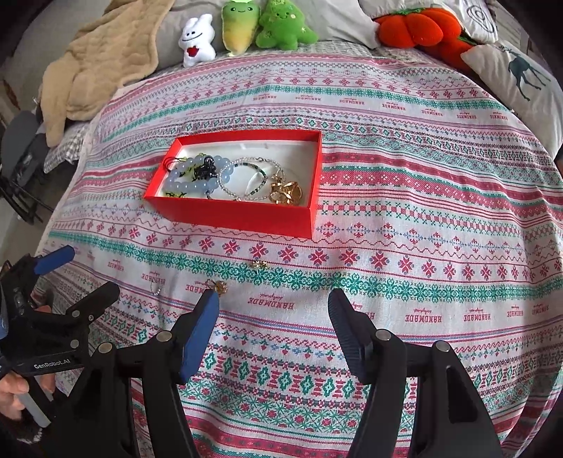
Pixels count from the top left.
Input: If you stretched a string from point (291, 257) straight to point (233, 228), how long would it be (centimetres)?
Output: 7.5 cm.
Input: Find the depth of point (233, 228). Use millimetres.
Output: 238 mm.
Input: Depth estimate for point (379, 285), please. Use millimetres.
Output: 180 mm.
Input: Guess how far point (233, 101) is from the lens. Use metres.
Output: 0.337 m.
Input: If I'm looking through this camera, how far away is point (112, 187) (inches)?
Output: 11.8 in.
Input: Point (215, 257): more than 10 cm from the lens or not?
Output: Yes.
